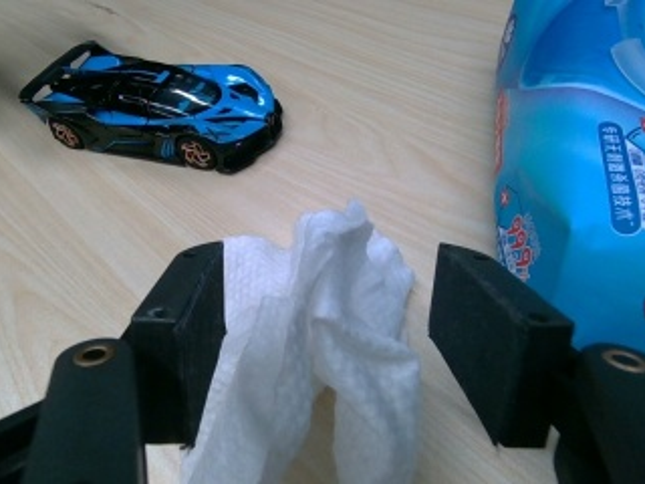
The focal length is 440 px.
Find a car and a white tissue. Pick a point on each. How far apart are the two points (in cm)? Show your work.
Car: at (192, 115), depth ~ 23.4 cm
White tissue: at (317, 295), depth ~ 11.4 cm
Offset in the image plane ~ 10.0 cm
Depth offset = 23.4 - 11.4 = 12.0 cm
Distance = sqrt(offset in the image plane**2 + depth offset**2) = sqrt(10.0**2 + 12.0**2) = 15.6 cm
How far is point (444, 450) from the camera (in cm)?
13.6
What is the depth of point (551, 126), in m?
0.140
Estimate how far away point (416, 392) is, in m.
0.117
